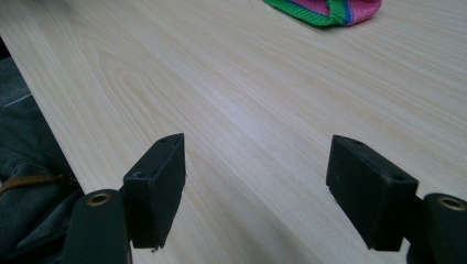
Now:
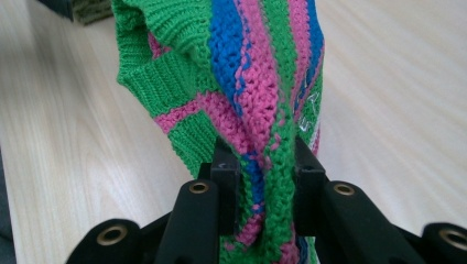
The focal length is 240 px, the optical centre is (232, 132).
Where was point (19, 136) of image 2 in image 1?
[19, 35]
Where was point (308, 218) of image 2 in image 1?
on the gripper
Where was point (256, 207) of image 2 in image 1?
out of view
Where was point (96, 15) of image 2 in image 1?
out of view
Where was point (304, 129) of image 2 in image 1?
out of view
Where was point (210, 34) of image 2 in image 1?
out of view
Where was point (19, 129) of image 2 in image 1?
[18, 31]
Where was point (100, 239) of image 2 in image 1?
on the gripper
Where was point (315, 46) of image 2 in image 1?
out of view
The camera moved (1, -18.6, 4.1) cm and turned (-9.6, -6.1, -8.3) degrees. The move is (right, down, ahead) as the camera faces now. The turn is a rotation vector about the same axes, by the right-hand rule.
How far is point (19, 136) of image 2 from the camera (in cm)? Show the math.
In image 1: (19, 35)
Lens distortion: small
Without the rotation = (19, 35) rotated by (9.6, 6.1, 8.3) degrees = (62, -34)
Disparity in y = -34 - 136 = -170 px
Pixels from centre = -34 - 132 = -166 px
Depth = (focal length × move down - pixels from centre × move ahead) / disparity = (240 × (-18.6) - (-166) × 4.1) / (-170) = (-4464 - (-680.6)) / (-170) = -3783.4 / (-170) = 22.3 cm
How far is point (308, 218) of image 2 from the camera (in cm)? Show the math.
In image 1: it moves with the camera, so can't triangulate
Estimated depth ≈ 7.6 cm
